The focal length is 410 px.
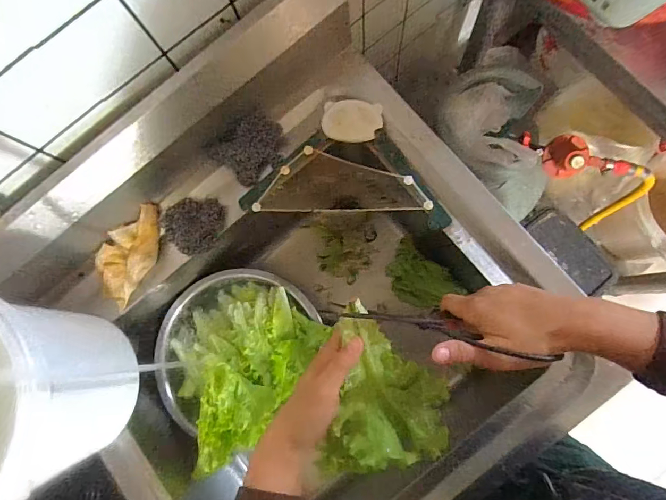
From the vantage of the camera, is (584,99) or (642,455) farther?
(642,455)

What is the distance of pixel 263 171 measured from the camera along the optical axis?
58.6 cm

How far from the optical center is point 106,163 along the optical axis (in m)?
0.480

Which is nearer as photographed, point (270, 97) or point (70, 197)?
point (70, 197)

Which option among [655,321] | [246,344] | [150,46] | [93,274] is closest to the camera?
[655,321]

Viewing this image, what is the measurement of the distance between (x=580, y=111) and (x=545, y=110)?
81 mm

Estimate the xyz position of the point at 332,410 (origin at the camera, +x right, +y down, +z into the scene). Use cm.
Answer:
(-0.1, 14.4, 36.7)

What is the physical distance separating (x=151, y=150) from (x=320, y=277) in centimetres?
39.0

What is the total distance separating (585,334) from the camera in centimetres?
32.1

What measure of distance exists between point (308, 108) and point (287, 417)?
16.06 inches

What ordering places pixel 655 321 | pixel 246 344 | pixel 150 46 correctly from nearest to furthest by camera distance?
pixel 655 321 < pixel 150 46 < pixel 246 344

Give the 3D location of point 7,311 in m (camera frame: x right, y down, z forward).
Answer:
(-0.325, 0.062, 0.407)

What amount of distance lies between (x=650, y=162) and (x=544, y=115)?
9.51 inches

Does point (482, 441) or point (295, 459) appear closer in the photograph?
point (295, 459)

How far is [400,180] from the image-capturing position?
0.555 metres

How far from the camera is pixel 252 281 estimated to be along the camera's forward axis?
71.1cm

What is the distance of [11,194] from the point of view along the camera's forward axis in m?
0.500

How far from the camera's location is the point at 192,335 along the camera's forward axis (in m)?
0.690

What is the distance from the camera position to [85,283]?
0.589 meters

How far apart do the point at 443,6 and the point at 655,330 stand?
2.494 ft

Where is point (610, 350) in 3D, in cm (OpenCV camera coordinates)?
(21.3, 7.7, 31.4)

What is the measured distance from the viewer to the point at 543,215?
972 mm

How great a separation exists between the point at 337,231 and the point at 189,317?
298 mm
